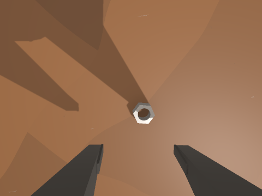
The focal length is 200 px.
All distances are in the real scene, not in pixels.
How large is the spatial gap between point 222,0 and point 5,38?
140 mm

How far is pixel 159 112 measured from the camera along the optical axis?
14.4 centimetres

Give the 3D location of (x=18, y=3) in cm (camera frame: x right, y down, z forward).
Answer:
(-6.9, -5.8, 12.0)

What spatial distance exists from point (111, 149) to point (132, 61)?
6.5 cm

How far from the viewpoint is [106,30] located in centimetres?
12.8

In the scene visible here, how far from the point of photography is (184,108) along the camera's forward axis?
0.474 ft

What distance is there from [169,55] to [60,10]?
0.07 metres

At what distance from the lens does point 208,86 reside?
142mm

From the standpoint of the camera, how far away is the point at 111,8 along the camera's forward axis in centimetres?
12.5

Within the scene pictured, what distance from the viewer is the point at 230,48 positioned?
0.14 m

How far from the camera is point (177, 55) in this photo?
135 mm

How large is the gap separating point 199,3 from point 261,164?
12.8 cm

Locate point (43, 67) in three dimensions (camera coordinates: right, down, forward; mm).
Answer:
(-57, -20, 130)

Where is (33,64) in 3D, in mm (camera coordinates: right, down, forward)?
(-64, -22, 130)

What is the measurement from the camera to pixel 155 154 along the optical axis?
15.1 centimetres

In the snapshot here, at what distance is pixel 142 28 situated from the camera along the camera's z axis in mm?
130
